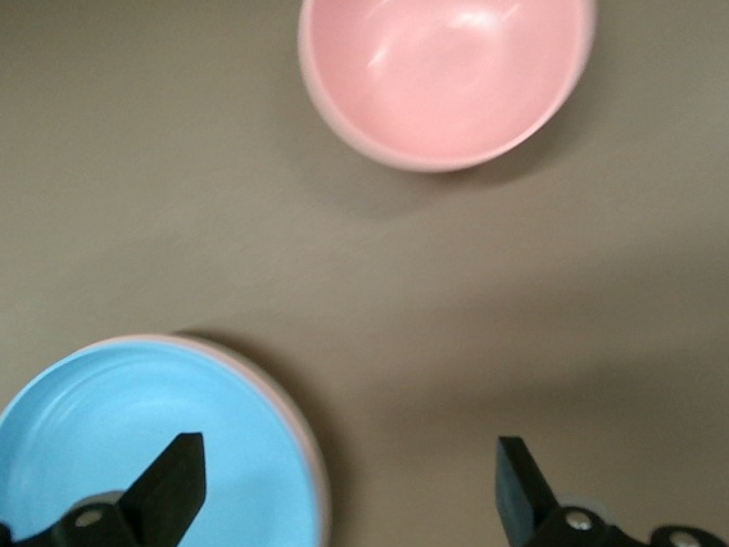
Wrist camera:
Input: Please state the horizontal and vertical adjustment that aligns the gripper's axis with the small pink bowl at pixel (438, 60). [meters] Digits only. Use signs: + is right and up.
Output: (+0.040, +0.161)
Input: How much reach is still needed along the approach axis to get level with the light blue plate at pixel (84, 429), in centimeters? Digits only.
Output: 14.5
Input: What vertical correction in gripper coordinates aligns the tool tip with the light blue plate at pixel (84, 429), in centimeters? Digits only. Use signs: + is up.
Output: -6.0
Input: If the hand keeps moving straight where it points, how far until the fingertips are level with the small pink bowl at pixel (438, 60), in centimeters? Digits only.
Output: 13.3
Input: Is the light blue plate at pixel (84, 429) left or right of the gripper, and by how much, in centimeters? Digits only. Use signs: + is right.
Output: -18.1
